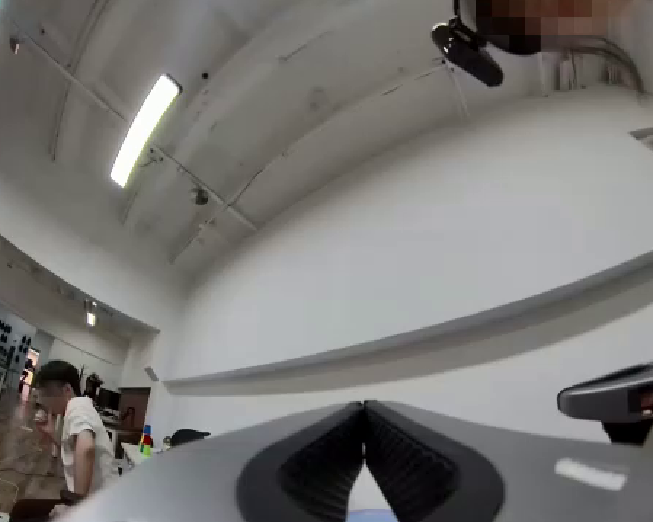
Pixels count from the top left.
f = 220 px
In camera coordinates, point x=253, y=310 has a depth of 5.2 feet.
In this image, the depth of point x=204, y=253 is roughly 9.3 feet.
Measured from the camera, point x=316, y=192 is 6.9 feet away.
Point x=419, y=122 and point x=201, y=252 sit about 9.5 feet from each other.
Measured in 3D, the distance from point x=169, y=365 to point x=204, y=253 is 4.9 feet.
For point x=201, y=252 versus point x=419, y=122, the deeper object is point x=201, y=252.
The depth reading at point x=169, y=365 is 7.2 feet.
